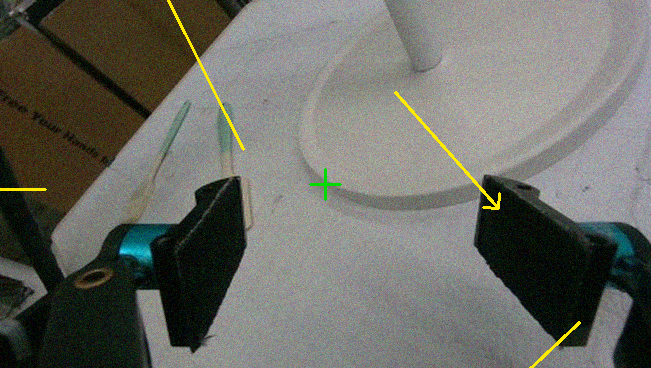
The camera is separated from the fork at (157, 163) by 40.3 centimeters.
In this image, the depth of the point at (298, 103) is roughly 30.4 centimeters.
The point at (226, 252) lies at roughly 8.6 centimeters from the camera.
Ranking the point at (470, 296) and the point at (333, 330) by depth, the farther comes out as the point at (333, 330).
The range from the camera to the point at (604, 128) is 14.4 centimeters.
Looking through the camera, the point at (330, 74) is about 28.1 centimeters away.
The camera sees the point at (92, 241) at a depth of 38.5 centimeters.
